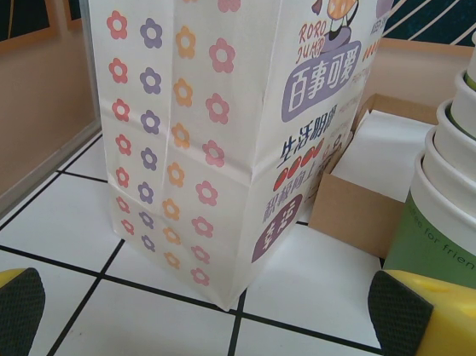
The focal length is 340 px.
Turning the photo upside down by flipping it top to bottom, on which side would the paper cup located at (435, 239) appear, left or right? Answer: Right
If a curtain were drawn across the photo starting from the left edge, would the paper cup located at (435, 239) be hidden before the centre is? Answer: No
